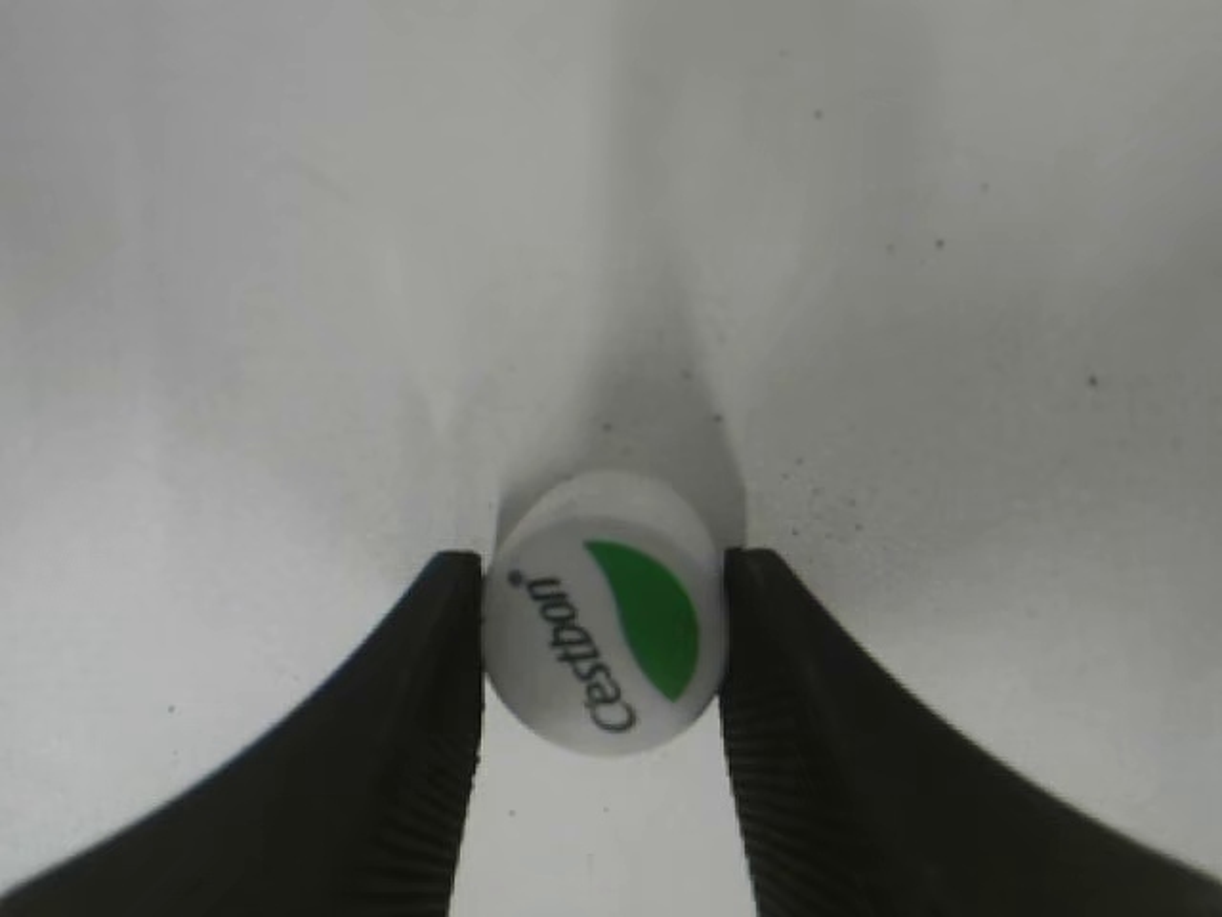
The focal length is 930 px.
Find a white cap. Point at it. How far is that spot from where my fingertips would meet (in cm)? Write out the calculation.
Where the fingertips would meet: at (607, 618), depth ≈ 12.1 cm
White cap: at (606, 639), depth ≈ 10.9 cm
Forward = object depth − fingertip depth = 10.9 − 12.1 = -1.2 cm
Right of the fingertips ≈ 0.0 cm
Down from the fingertips ≈ 0.0 cm
Total distance = √(forward² + right² + down²) = √((-1.2)² + 0.0² + 0.0²) = 1.2 cm
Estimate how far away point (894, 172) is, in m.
0.107
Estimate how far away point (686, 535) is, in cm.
11.2
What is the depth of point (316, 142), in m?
0.111
